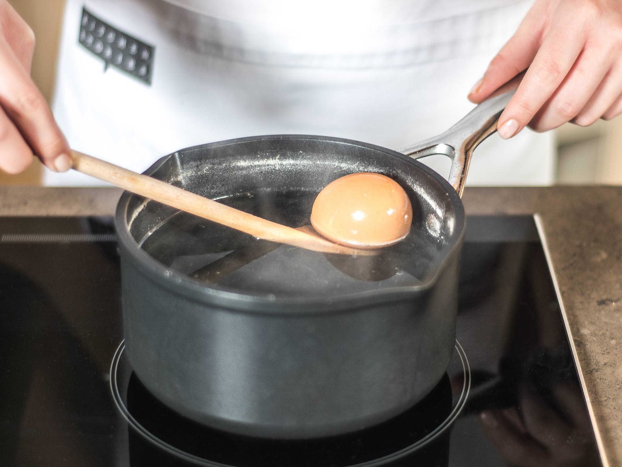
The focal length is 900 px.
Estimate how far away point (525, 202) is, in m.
0.70
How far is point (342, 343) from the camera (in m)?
0.41
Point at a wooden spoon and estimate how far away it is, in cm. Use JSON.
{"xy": [206, 205], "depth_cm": 49.1}
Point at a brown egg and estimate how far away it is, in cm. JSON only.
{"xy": [363, 211], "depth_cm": 53.5}
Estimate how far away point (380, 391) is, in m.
0.44
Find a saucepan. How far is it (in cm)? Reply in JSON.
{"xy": [305, 327], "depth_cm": 40.9}
